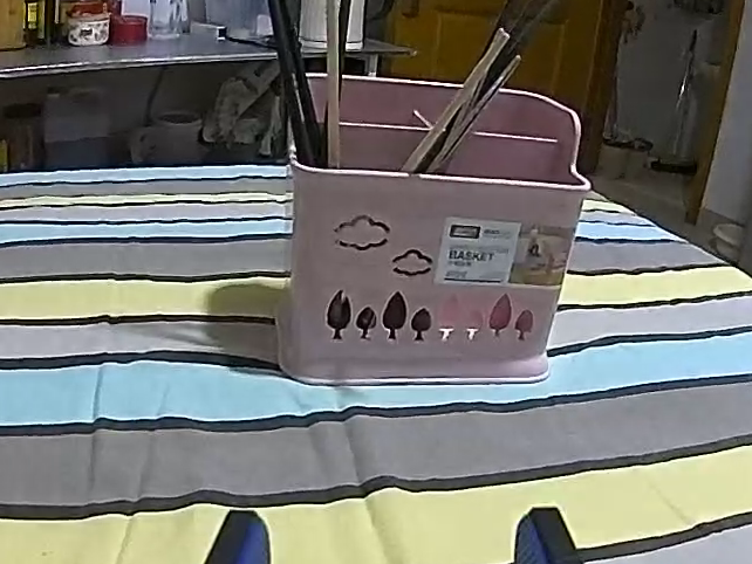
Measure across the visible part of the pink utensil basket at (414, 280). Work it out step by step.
True size ≈ 13.6 cm
Edge pixels: (293, 225), (569, 249)
Apparent size = √((569 − 293)² + (249 − 225)²) = 277 px
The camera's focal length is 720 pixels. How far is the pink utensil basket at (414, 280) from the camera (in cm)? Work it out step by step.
Distance = focal length × true size / apparent size = 720 × 13.6 / 277 = 35.4 cm
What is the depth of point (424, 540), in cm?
27.1
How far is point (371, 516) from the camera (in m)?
0.280
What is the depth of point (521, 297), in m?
0.363
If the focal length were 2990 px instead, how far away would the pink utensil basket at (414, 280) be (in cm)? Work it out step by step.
Distance = focal length × true size / apparent size = 2990 × 13.6 / 277 = 146.8 cm
